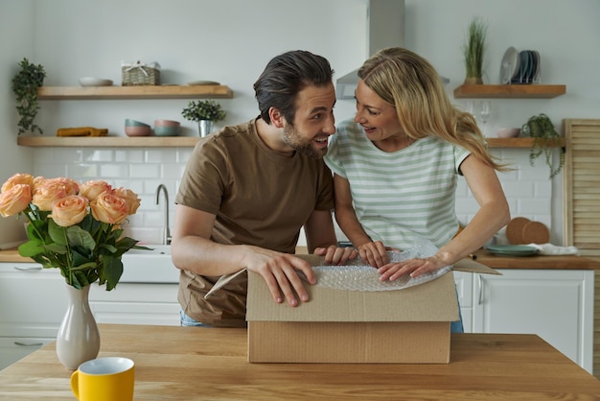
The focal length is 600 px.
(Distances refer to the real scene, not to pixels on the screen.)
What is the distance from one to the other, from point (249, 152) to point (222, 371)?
69 centimetres

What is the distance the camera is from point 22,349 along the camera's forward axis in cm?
324

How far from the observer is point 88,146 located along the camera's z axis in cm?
369

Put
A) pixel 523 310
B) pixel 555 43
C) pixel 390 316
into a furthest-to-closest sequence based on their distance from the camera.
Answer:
1. pixel 555 43
2. pixel 523 310
3. pixel 390 316

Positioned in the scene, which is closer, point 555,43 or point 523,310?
point 523,310

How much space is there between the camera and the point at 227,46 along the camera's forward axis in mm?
3771

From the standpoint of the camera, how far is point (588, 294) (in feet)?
10.2

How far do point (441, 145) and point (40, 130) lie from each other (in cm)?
292

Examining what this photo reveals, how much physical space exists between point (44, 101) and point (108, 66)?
0.47 m

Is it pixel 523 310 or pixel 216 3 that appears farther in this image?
pixel 216 3

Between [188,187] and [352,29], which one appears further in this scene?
[352,29]

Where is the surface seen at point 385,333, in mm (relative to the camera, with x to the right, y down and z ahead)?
(176, 272, 1225)

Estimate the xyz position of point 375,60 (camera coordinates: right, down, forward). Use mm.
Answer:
(213, -395, 1692)

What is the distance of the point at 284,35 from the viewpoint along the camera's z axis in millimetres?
3754

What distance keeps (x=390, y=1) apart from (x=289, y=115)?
2.11 meters

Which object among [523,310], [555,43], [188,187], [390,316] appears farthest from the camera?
[555,43]

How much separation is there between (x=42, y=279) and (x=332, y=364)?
243cm

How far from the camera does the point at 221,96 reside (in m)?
3.70

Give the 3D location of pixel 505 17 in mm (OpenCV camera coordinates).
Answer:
(1259, -1118, 3660)

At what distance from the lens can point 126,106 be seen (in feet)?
12.5

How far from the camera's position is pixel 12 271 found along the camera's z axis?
10.5 feet

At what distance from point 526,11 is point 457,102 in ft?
2.27

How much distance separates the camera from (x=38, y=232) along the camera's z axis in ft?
3.79
